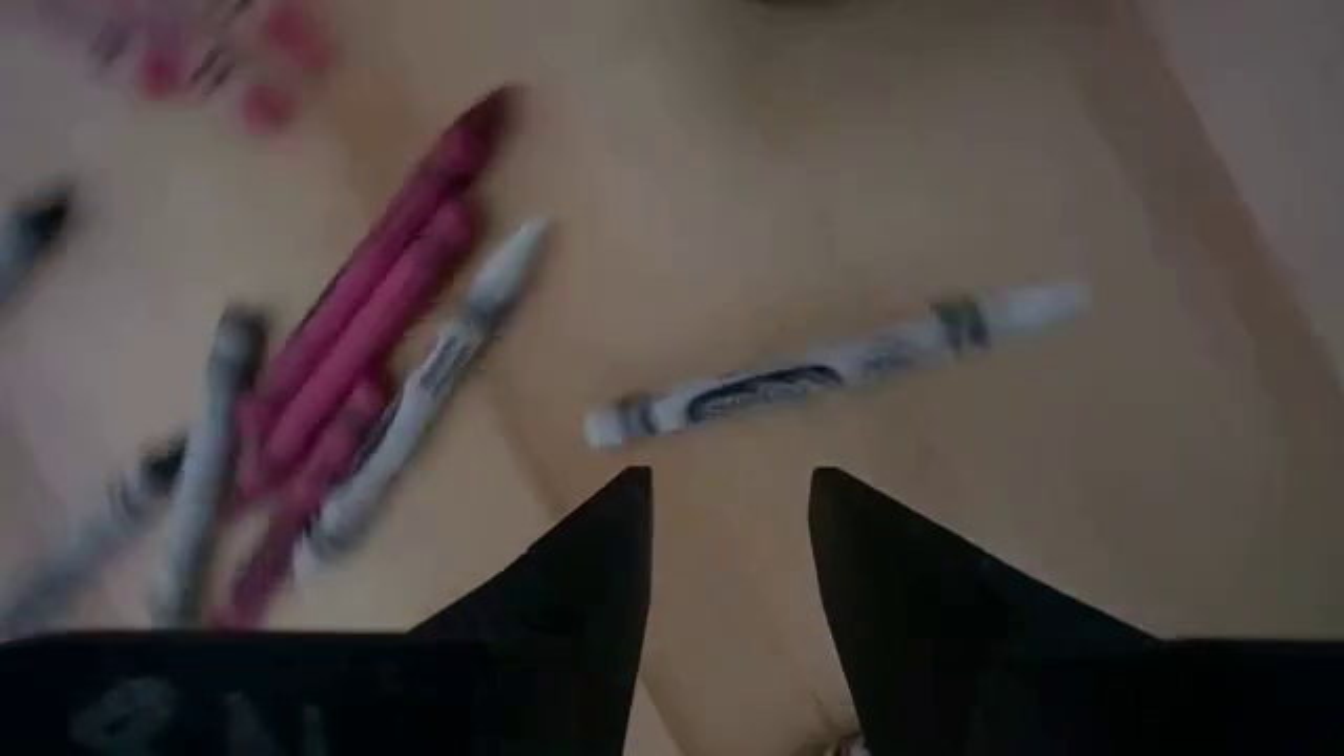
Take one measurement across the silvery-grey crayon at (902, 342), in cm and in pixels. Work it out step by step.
Physical size ≈ 9.7 cm
Opposite edges: (588, 440), (1084, 287)
Apparent size = sqrt((1084 - 588)^2 + (440 - 287)^2) = 519 px
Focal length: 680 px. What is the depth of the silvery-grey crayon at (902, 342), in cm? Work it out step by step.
Distance = focal length * physical size / apparent size = 680 * 9.7 / 519 = 12.7 cm
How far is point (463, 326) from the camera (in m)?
0.135
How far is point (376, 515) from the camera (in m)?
0.150
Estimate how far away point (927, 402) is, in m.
0.127
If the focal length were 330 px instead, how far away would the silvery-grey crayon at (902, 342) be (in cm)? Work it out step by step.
Distance = focal length * physical size / apparent size = 330 * 9.7 / 519 = 6.2 cm
